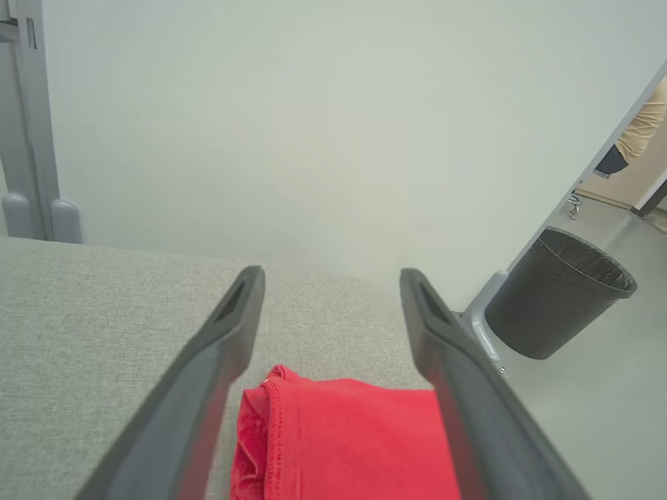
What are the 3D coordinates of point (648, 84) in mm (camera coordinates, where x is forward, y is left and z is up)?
(628, -581, 306)

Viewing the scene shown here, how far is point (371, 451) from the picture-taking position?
0.723 feet

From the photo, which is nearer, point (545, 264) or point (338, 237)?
point (338, 237)

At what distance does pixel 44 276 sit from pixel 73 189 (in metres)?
0.331

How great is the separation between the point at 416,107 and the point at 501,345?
32.58 inches

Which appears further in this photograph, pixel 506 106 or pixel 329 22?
pixel 506 106

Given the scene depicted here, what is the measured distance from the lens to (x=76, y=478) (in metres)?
0.175

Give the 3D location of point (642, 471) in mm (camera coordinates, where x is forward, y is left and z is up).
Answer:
(857, -783, -563)

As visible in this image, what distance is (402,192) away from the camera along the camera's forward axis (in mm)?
664

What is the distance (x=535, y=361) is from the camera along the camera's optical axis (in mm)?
1070

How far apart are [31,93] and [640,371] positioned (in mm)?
1769

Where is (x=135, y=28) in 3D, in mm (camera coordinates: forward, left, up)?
(423, 256, 287)

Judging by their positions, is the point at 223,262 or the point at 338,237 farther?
the point at 338,237

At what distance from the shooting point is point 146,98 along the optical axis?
474 mm

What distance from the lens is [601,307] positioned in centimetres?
88.3

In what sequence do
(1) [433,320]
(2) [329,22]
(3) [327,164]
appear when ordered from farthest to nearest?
(3) [327,164], (2) [329,22], (1) [433,320]

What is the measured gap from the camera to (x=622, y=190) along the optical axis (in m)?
3.114

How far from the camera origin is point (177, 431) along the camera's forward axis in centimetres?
6.1

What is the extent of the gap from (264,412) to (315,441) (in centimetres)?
3.5

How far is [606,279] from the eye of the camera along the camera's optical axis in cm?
98.3

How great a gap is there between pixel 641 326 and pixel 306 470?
1.827m

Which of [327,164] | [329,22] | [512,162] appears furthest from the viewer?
[512,162]

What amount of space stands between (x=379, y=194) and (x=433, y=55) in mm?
242
